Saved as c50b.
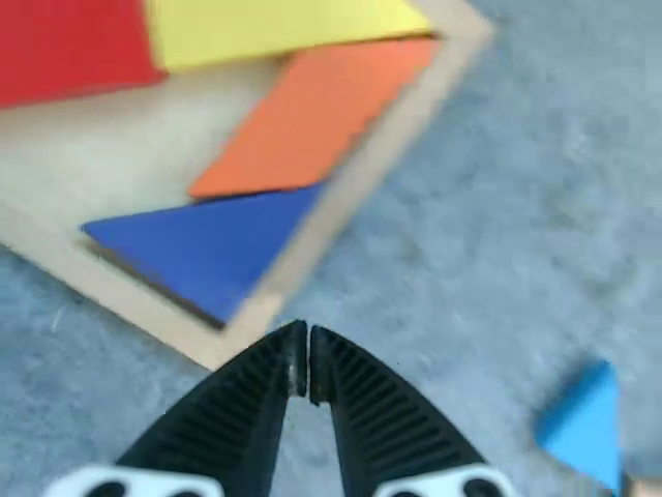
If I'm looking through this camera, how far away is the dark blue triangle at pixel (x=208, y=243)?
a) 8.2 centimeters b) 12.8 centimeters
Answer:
b
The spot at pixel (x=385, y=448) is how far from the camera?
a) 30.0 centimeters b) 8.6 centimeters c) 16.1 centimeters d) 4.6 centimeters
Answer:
b
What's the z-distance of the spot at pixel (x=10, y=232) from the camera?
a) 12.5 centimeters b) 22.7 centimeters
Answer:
a
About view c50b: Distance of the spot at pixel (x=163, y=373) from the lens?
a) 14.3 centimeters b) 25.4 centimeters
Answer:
a
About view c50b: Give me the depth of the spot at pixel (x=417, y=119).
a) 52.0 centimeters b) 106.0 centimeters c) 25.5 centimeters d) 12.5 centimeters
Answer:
d
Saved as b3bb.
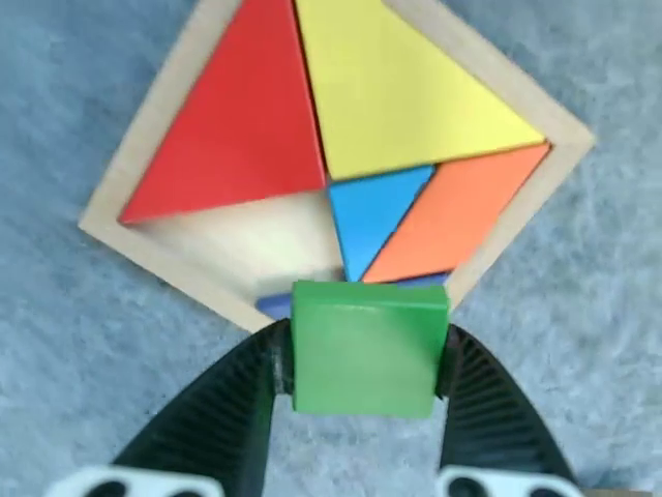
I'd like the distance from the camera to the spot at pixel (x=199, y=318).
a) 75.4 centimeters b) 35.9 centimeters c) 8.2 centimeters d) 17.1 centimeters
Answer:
d
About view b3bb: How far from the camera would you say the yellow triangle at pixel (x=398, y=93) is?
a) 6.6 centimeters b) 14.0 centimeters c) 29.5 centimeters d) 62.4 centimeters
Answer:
b
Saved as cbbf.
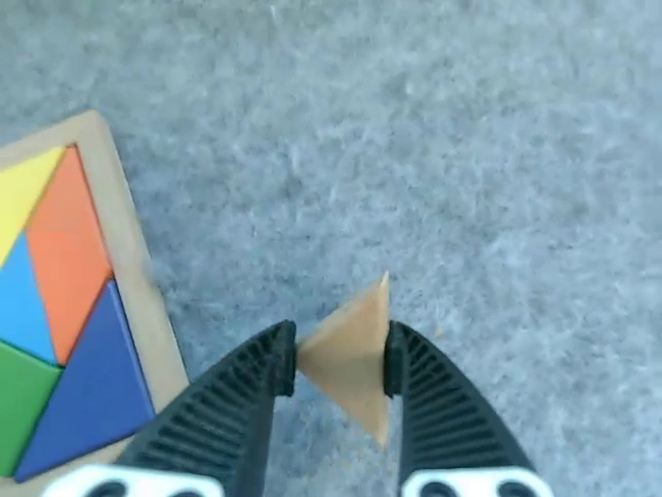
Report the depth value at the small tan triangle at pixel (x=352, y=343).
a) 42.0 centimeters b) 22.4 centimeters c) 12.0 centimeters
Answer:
c
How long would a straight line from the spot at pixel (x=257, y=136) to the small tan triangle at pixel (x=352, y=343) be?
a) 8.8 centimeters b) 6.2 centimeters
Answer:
a
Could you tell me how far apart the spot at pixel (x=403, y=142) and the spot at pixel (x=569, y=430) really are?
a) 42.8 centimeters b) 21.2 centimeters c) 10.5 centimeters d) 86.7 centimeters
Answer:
c
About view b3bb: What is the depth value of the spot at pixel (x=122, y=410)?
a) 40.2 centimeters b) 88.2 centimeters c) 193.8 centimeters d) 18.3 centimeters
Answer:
d
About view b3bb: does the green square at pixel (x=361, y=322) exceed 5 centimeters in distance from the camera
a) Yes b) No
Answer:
a
